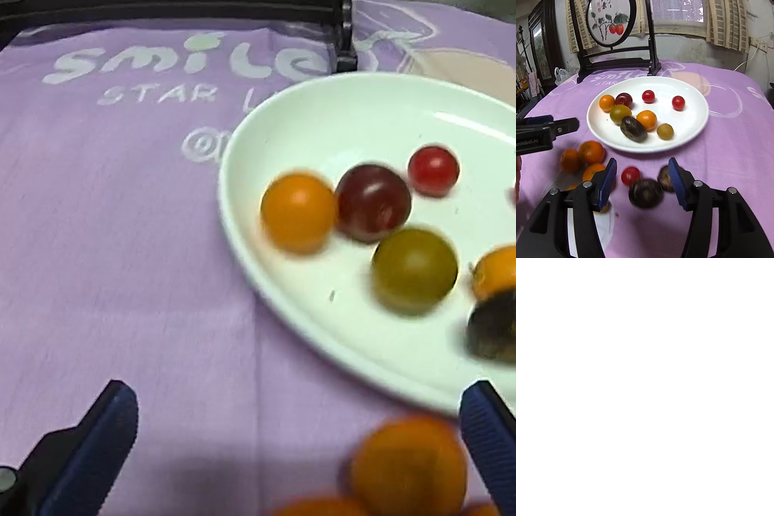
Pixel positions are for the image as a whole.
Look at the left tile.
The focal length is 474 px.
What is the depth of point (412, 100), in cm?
31.8
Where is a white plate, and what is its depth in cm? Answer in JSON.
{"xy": [451, 107], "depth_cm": 31.9}
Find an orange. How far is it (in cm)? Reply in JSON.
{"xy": [298, 211], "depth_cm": 21.4}
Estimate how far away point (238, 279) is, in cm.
22.3
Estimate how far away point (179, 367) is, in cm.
19.2
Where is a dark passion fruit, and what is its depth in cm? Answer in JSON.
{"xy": [515, 326], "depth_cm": 18.1}
